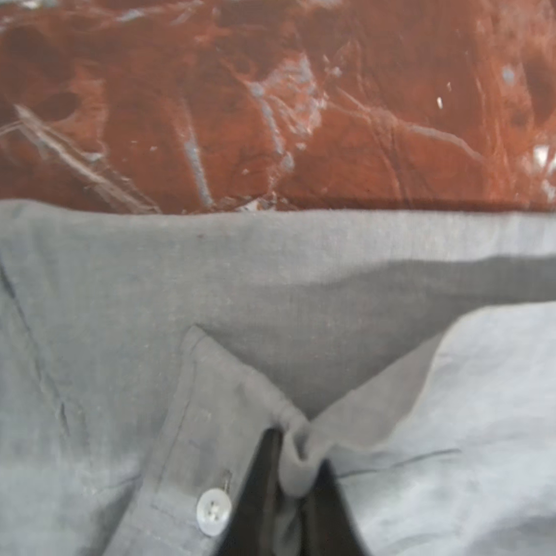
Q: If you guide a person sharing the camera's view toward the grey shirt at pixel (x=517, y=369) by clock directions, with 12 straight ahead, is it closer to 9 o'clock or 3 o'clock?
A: 3 o'clock
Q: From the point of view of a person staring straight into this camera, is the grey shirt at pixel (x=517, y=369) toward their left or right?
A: Left
